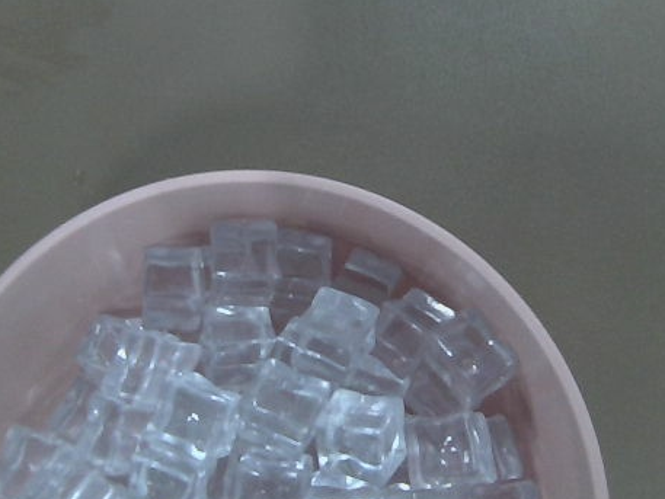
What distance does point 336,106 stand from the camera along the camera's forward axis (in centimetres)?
29.0

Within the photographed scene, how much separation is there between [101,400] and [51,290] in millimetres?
43

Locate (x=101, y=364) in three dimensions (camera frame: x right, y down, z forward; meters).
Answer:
(-0.080, 0.040, 0.240)

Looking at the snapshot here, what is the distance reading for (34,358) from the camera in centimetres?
23.8

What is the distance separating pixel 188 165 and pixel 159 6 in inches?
2.87

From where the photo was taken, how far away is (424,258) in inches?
8.33

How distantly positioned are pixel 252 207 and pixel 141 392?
0.074m

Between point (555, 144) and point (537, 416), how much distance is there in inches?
4.77

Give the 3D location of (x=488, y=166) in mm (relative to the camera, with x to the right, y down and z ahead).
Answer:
(66, -35, 280)

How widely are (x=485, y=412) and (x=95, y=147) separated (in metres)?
0.203

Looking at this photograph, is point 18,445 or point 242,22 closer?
point 18,445

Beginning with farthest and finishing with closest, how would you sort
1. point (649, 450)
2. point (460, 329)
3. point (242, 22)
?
1. point (242, 22)
2. point (649, 450)
3. point (460, 329)

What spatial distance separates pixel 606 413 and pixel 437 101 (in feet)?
0.484

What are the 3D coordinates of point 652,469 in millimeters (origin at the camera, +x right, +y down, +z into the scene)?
(130, 89, 268)

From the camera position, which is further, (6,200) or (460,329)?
(6,200)

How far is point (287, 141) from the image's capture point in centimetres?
29.3

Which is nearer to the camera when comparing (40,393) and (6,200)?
(40,393)

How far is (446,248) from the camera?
0.186 m

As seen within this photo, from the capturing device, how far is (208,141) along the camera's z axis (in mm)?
298

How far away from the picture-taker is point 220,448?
0.746 feet

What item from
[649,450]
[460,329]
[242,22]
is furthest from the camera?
[242,22]

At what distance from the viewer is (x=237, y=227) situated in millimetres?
233

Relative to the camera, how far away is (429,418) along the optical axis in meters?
0.222
